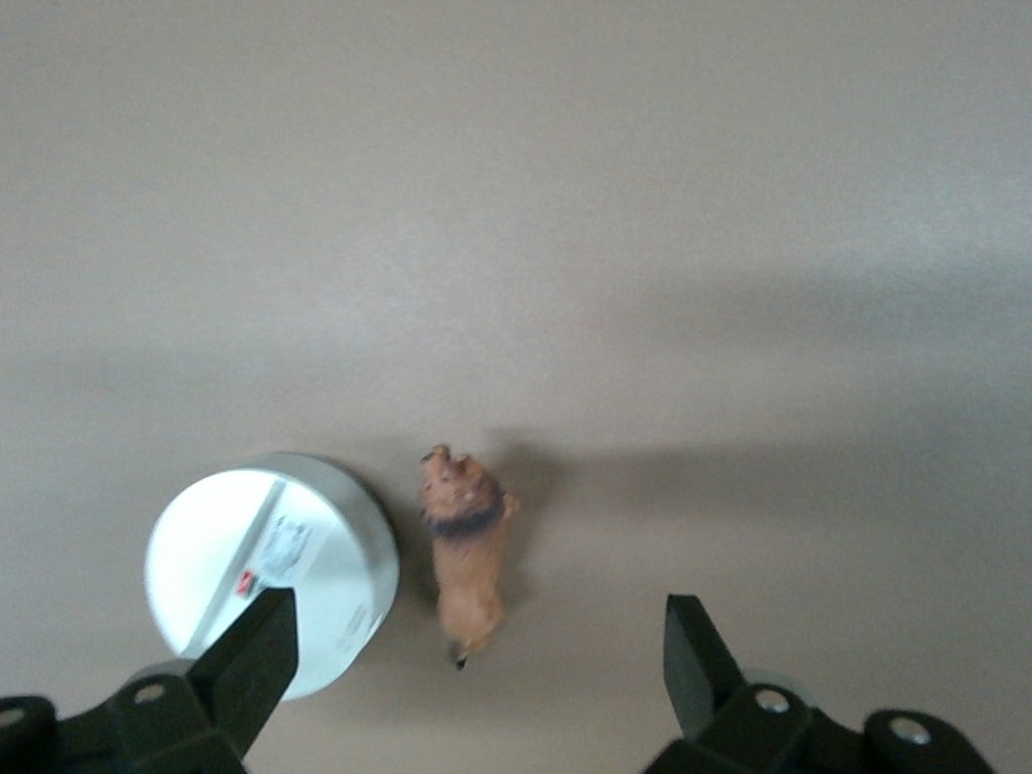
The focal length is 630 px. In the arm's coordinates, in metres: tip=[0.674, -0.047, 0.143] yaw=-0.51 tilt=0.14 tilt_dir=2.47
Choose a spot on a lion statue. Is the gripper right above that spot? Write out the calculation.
Lion statue: at (463, 557)
Spot straight below the gripper: (542, 499)
Error right in the image ≈ -0.025 m
Error up in the image ≈ -0.008 m
Image right, in the arm's axes = (cos(yaw), sin(yaw)) = (cos(-0.51), sin(-0.51)) = (0.873, -0.488)
Image up, in the arm's axes = (-sin(yaw), cos(yaw)) = (0.488, 0.873)
Move = error right × image right + error up × image up = -0.025 × (0.873, -0.488) + (-0.008) × (0.488, 0.873) = (-0.026, 0.005) m
Goal = tip + move = (0.674, -0.047) + (-0.026, 0.005) = (0.648, -0.042) m
Distance to move = √((-0.026)² + 0.005²) = 0.026 m
Lined up (within 0.02 m)? 0.026 ≥ 0.02, so no
